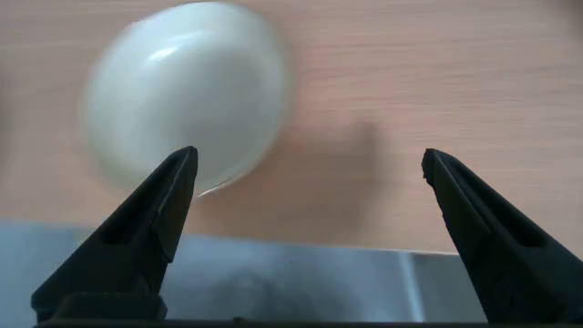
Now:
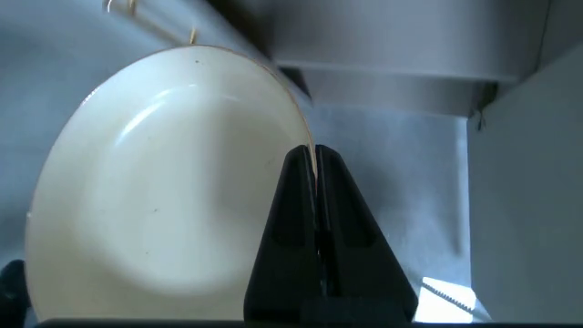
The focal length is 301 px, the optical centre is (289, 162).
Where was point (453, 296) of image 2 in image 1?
out of view
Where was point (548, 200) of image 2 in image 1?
out of view
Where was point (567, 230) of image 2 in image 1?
out of view
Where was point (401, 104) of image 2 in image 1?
hidden
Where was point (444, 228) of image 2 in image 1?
out of view
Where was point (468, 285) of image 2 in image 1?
out of view
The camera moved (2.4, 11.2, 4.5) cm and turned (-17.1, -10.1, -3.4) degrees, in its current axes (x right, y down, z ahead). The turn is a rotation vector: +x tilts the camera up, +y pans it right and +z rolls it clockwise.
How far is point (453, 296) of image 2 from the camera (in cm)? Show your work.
Match in image 1: out of view, so can't triangulate
Depth ≈ 81.9 cm
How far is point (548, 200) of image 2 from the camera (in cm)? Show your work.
Match in image 1: out of view, so can't triangulate
Depth ≈ 33.0 cm
